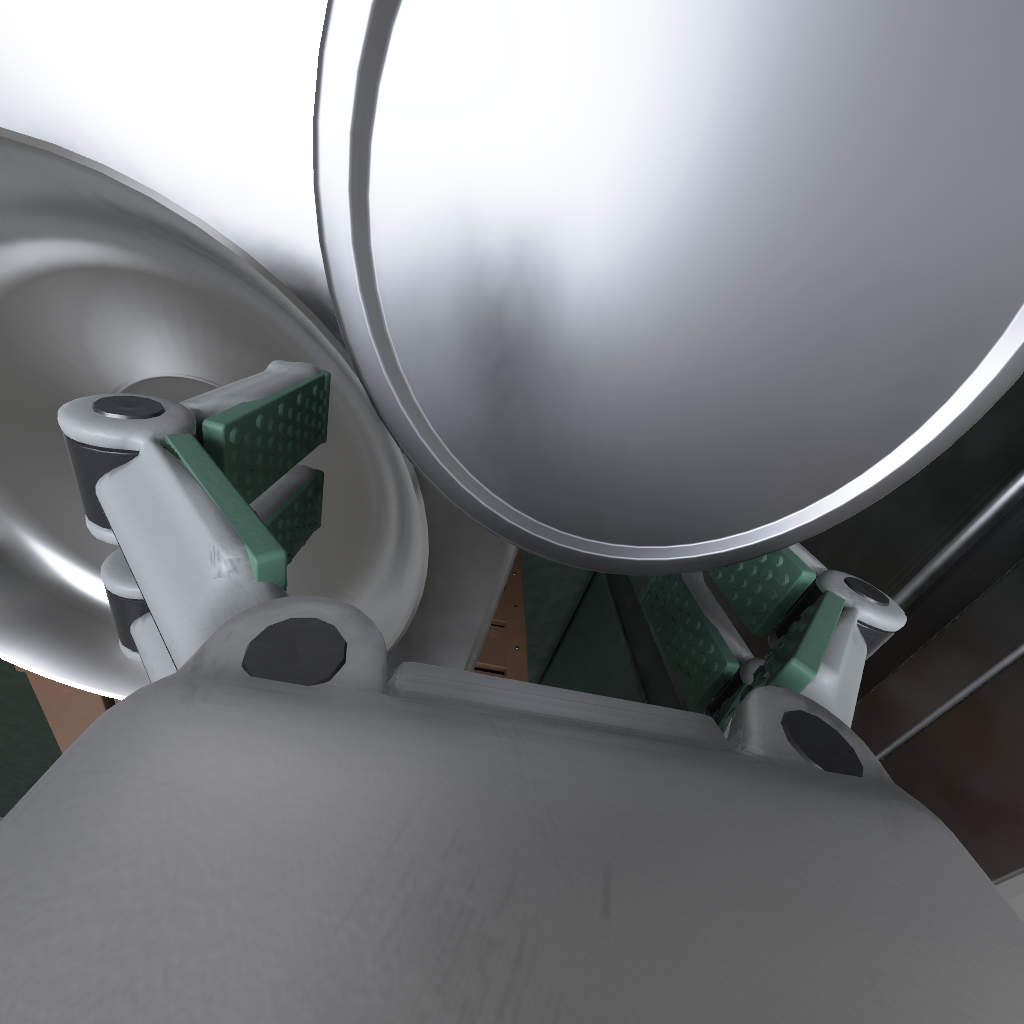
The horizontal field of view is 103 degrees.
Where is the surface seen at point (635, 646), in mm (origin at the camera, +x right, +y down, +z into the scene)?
(305, 333, 1008)

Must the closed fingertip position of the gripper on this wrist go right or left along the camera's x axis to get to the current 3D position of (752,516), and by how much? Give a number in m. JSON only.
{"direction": "right", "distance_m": 0.050}

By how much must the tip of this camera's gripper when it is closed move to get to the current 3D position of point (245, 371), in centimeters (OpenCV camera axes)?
(-11.5, -5.8, 4.9)

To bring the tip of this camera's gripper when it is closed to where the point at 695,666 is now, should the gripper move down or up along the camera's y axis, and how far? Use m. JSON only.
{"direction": "down", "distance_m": 0.045}

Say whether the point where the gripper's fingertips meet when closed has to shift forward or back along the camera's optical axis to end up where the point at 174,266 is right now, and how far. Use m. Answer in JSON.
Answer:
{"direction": "forward", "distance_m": 0.021}

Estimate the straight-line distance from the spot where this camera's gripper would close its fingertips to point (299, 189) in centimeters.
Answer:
14.7

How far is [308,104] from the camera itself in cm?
14.4

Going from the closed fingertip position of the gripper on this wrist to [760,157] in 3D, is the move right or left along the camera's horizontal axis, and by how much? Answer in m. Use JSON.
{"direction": "right", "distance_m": 0.034}

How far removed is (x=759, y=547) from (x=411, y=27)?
0.318ft

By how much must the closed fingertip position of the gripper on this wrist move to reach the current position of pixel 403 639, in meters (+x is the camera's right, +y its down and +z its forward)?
(-0.074, 0.091, 0.151)

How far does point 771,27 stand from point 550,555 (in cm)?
7.9

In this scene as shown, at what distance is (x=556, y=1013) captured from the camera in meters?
0.022

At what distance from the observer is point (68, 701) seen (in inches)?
16.02

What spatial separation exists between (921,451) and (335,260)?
0.340 ft

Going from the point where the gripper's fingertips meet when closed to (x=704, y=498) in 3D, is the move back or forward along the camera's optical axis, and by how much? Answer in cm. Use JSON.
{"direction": "back", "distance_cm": 4.9}

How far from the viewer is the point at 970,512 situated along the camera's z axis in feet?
1.367

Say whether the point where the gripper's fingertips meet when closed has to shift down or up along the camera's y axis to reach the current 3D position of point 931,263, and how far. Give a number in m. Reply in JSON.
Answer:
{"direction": "up", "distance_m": 0.034}

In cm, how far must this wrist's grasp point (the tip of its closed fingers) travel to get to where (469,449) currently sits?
5.6

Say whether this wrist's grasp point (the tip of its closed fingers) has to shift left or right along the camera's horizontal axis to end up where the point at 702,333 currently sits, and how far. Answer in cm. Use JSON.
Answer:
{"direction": "right", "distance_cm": 3.1}

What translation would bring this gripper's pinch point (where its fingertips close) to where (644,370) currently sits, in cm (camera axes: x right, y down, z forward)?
(2.3, -2.0, -6.1)
